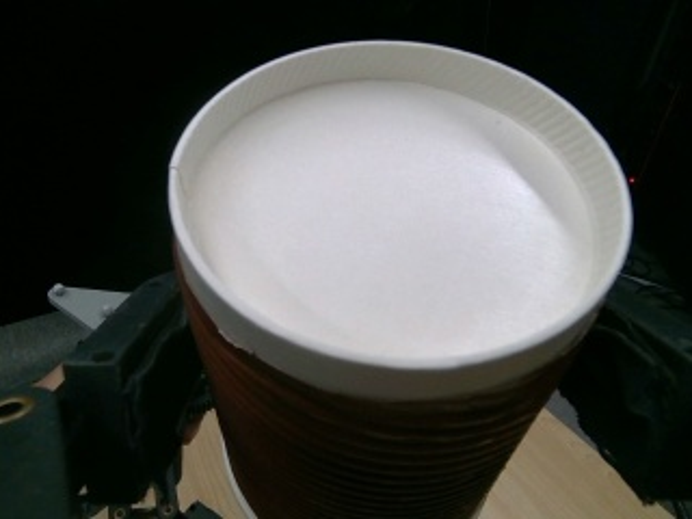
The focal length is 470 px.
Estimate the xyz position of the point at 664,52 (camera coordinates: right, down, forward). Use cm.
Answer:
(109.5, -71.0, 164.2)

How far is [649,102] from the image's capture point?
68.98 inches

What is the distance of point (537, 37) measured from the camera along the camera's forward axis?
139.2cm

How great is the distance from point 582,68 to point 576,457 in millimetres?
1235

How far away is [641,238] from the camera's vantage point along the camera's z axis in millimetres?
1960

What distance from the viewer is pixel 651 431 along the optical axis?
7.2 cm

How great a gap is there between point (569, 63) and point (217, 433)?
141.1cm

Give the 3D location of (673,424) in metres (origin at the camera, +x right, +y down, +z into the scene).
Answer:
(0.047, 0.024, 0.069)

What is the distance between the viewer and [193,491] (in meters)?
0.501

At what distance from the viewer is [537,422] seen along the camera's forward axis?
1.941ft

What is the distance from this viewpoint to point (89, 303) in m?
0.259

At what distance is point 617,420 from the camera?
79 mm

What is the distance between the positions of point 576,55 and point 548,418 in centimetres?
119.6

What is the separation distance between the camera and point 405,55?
94mm

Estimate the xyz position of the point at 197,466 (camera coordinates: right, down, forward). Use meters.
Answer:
(-0.168, 0.234, 0.525)
